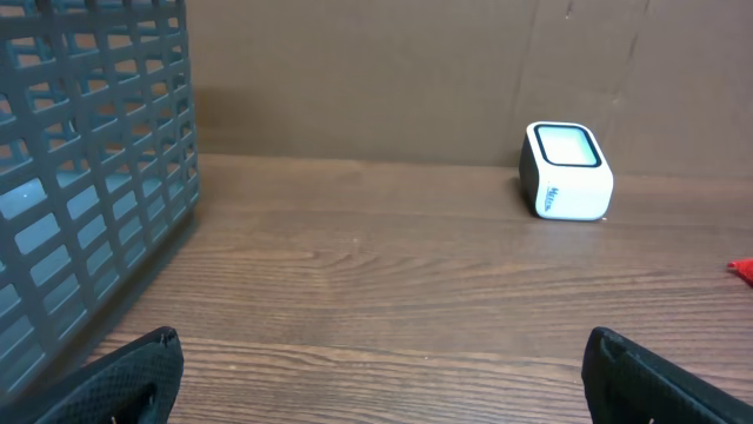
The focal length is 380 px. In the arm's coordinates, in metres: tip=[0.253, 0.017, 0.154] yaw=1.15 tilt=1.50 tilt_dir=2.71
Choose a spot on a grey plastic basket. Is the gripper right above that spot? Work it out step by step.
Grey plastic basket: at (81, 177)
Where the gripper would land: below the image
Offset right in the image ≈ -0.185 m
Offset up in the image ≈ 0.151 m
Image right, in the arm's axes = (cos(yaw), sin(yaw)) = (cos(1.15), sin(1.15)) = (0.408, 0.913)
Image up, in the arm's axes = (-sin(yaw), cos(yaw)) = (-0.913, 0.408)
Move = offset right · image right + offset up · image up = -0.185 · (0.408, 0.913) + 0.151 · (-0.913, 0.408) = (-0.213, -0.107) m
Goal = tip + move = (0.253, 0.017) + (-0.213, -0.107) = (0.040, -0.090) m
Distance to move = √((-0.213)² + (-0.107)²) = 0.238 m
Lined up (within 0.02 m)? 0.238 ≥ 0.02, so no
